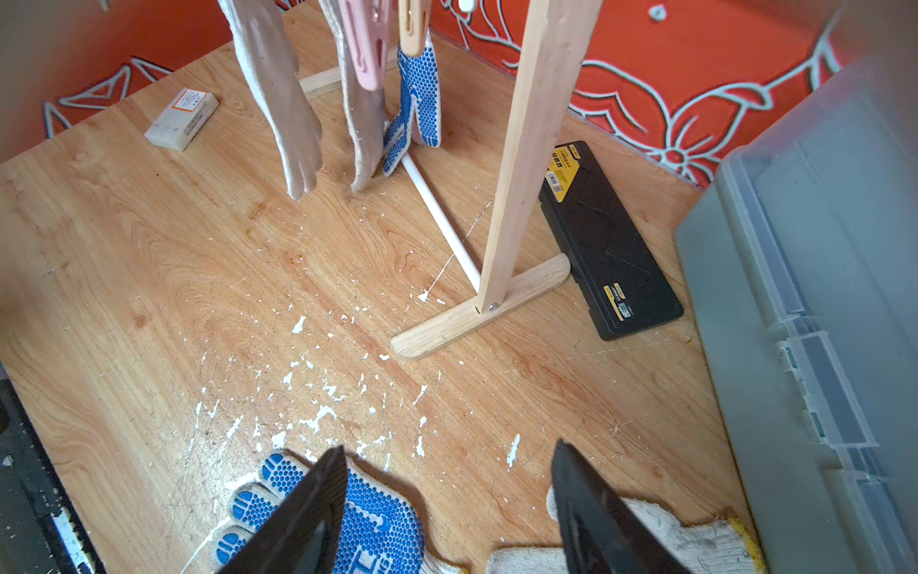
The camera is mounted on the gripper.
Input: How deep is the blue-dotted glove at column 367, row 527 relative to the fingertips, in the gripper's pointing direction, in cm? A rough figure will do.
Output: 10
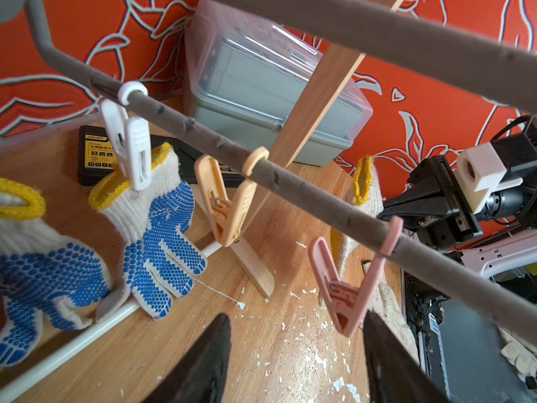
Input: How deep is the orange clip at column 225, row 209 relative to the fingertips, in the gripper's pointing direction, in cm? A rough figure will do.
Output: 6
